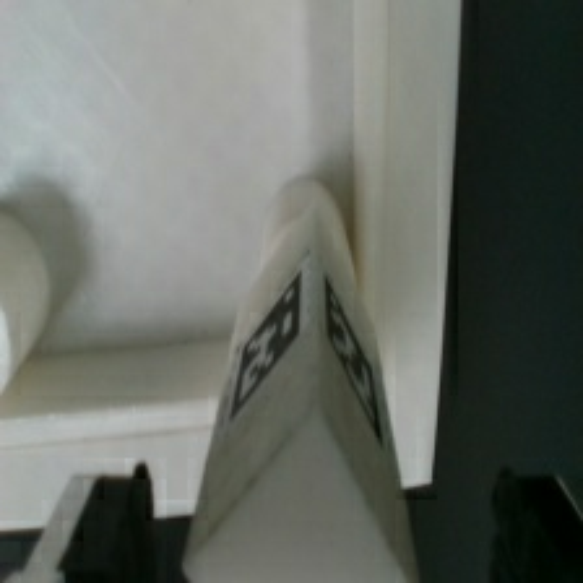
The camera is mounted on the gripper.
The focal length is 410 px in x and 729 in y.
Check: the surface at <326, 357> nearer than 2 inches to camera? No.
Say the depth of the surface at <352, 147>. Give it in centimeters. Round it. About 15 centimeters.
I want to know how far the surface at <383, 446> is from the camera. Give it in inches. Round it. About 4 inches.
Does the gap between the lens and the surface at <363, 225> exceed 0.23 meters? No.
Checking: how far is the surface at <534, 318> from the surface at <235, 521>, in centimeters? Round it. About 15 centimeters.
